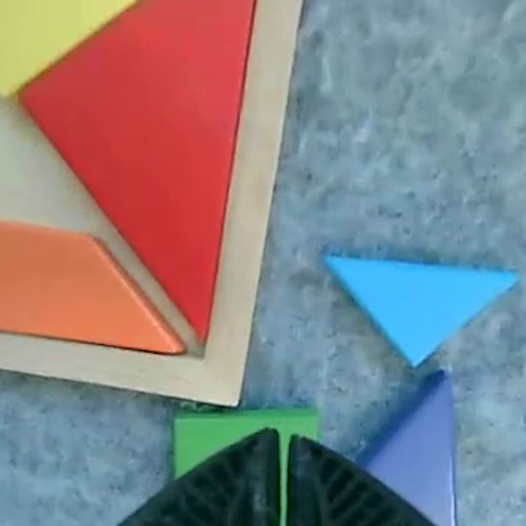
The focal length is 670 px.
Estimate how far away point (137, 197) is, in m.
0.152
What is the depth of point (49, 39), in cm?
14.7
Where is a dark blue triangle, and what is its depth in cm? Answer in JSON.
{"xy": [420, 448], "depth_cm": 16.5}
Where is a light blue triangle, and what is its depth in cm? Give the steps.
Pixel: (420, 298)
Endpoints: (413, 365), (422, 263)
Span in pixels = sqrt((422 - 413)^2 + (365 - 263)^2) = 102 px
Actual span: about 2.5 cm
Depth = focal length * actual span / span in pixels = 670 * 2.5 / 102 = 16.4 cm
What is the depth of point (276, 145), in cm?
15.4
